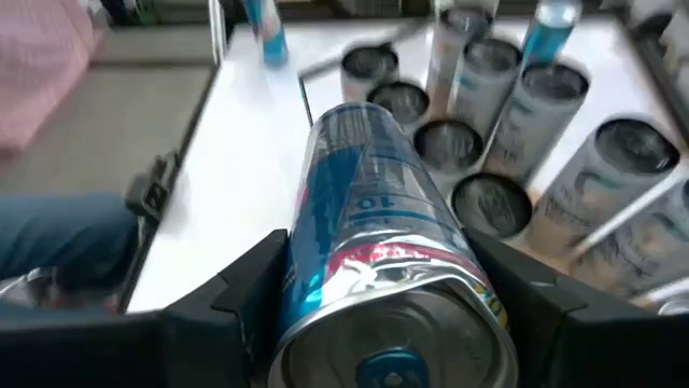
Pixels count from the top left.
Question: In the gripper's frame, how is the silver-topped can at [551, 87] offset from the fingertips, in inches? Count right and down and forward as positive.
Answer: +6.6, -1.4, +8.4

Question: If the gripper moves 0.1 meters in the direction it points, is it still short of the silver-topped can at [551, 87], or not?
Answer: yes

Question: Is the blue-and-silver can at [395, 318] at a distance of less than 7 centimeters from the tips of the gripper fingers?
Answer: yes

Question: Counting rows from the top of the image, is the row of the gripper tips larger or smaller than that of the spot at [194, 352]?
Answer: smaller

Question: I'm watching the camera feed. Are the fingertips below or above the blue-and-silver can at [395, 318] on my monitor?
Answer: above

